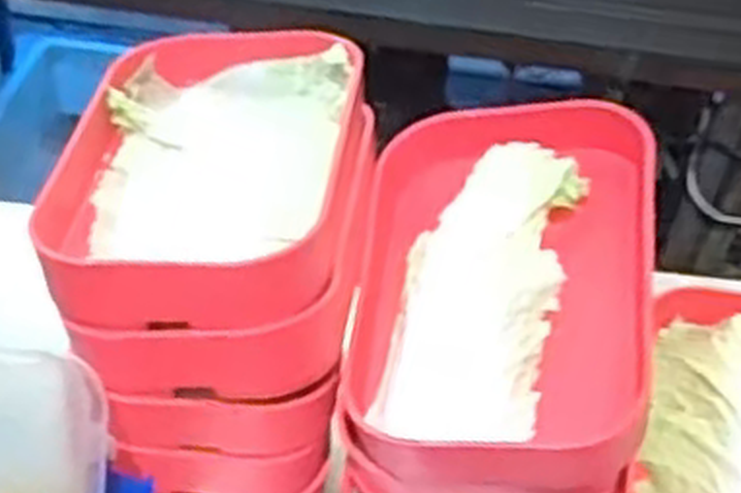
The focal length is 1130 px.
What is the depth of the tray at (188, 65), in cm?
50.0
